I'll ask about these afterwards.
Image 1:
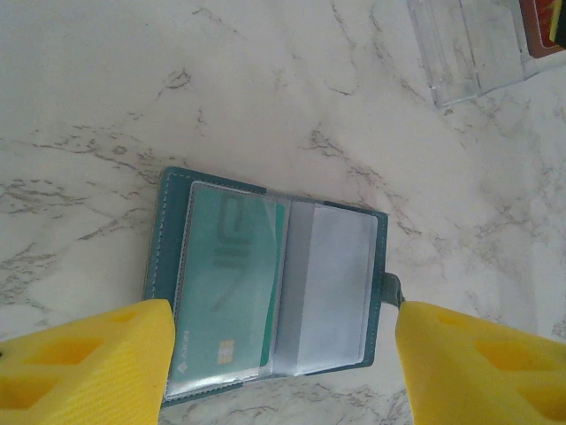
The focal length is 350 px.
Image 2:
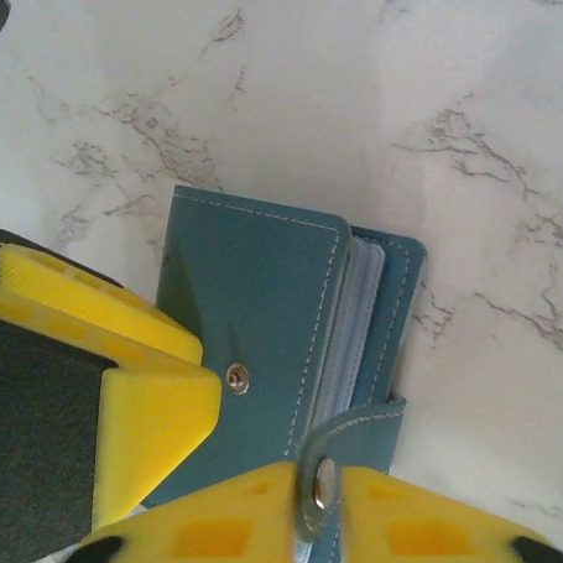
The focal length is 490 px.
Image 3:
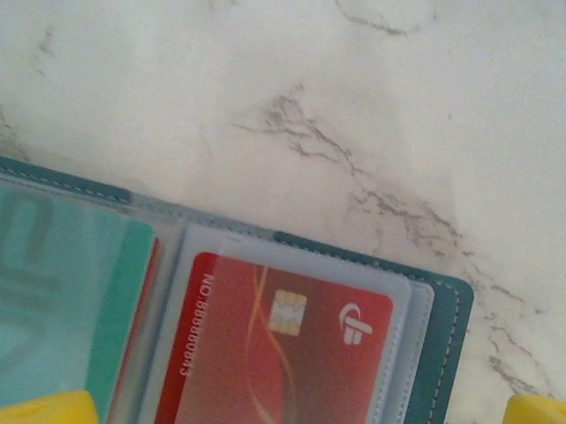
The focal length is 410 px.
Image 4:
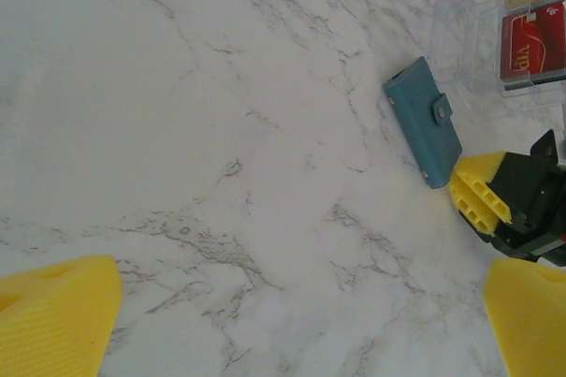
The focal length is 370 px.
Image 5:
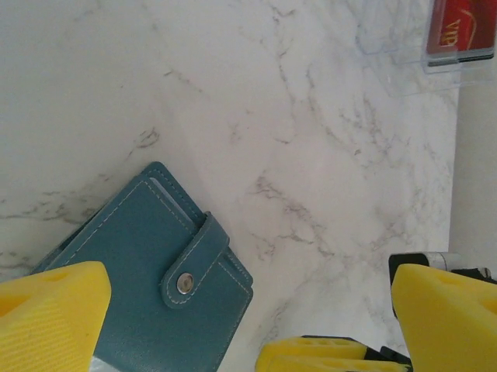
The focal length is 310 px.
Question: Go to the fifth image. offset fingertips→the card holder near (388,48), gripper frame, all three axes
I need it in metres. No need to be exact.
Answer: 0.16 m to the right; 0.04 m up; 0.32 m forward

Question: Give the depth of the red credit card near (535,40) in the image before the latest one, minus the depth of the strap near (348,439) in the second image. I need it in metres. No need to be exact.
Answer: 0.25 m

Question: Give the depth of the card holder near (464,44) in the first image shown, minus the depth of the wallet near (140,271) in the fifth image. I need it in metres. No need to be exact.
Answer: 0.17 m

